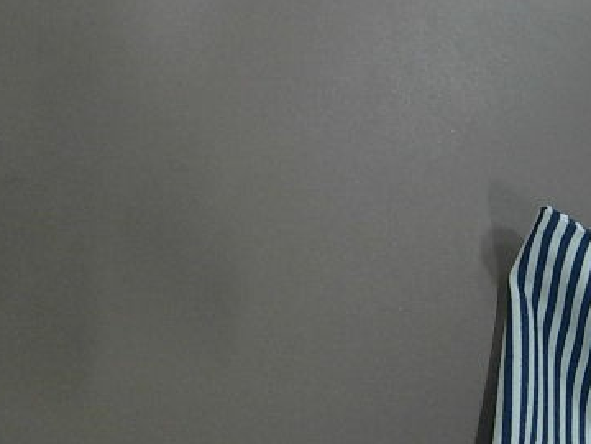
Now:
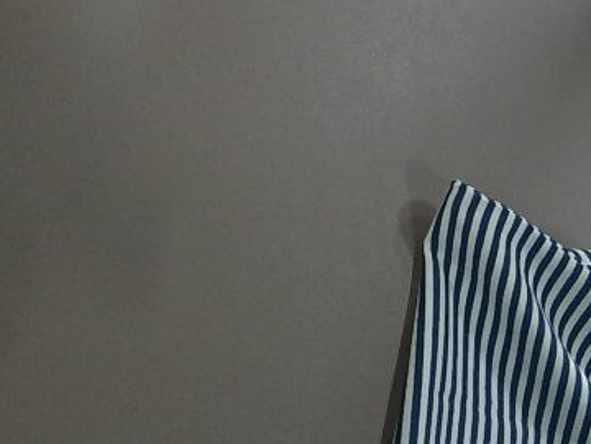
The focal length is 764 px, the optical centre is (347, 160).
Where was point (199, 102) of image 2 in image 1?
[264, 119]
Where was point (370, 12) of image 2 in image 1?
[447, 18]
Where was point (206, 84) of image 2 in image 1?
[271, 99]
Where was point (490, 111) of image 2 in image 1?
[578, 126]
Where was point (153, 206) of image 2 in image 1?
[215, 235]
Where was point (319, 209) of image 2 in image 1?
[395, 238]
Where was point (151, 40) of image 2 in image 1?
[213, 51]
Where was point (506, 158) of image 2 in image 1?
out of view
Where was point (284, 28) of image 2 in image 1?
[355, 37]
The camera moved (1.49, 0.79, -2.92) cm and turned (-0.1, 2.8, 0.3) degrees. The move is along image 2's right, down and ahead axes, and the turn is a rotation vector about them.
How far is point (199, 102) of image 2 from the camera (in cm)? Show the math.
Match in image 1: (264, 119)
Lens distortion: small
Without the rotation = (264, 119) rotated by (0.1, -2.8, -0.3) degrees = (226, 118)
Disparity in x = 226 − 199 = 27 px
Pixels from centre = 226 − 347 = -121 px
Depth = (focal length × move right − pixels from centre × move ahead) ÷ disparity = (764 × 1.49 − (-121) × (-2.92)) ÷ 27 = (1138.36 − 353.32) ÷ 27 = 785.04 ÷ 27 = 29.1 cm
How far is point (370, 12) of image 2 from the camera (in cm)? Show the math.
Match in image 1: (447, 18)
Lens distortion: small
Without the rotation = (447, 18) rotated by (0.1, -2.8, -0.3) degrees = (409, 17)
Disparity in x = 409 − 370 = 39 px
Pixels from centre = 409 − 347 = 62 px
Depth = (focal length × move right − pixels from centre × move ahead) ÷ disparity = (764 × 1.49 − 62 × (-2.92)) ÷ 39 = (1138.36 − (-181.04)) ÷ 39 = 1319.4 ÷ 39 = 33.8 cm
